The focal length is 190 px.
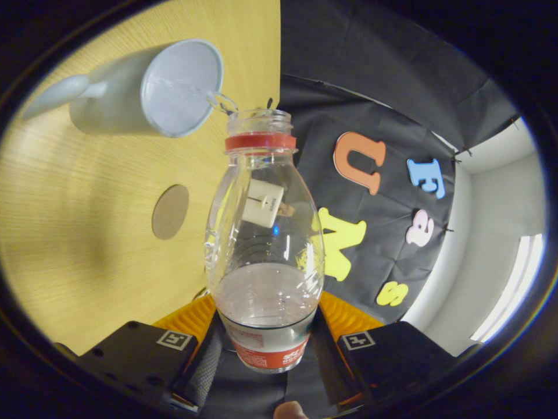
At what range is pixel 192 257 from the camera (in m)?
0.510

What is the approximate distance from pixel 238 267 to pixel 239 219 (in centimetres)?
2.6

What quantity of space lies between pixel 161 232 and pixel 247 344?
312 millimetres

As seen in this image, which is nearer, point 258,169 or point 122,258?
point 258,169

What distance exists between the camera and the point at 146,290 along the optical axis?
29.6 cm

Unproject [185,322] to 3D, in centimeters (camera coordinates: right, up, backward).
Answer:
(-5.3, -7.4, -8.1)

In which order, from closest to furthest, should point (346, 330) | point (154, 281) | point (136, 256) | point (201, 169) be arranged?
point (346, 330) < point (136, 256) < point (154, 281) < point (201, 169)

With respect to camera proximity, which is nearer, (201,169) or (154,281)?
(154,281)

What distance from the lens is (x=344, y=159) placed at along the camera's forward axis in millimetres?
902

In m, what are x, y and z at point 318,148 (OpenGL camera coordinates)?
(0.198, 0.343, -0.884)

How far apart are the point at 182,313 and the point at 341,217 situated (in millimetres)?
879

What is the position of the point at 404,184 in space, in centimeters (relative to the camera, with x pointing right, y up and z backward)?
(75.9, 17.7, -96.0)

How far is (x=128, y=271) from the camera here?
0.757 feet

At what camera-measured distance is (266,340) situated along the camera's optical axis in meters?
0.084

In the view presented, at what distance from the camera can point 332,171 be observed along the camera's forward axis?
89.0 cm

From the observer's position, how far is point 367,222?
91.2cm

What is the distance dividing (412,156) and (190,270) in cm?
139.4

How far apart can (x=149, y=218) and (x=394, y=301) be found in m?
1.373

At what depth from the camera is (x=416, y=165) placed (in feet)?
3.220

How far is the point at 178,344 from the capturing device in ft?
0.176

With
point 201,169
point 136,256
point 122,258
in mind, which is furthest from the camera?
point 201,169

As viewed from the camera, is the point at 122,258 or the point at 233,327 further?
the point at 122,258

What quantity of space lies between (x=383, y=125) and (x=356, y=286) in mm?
1085
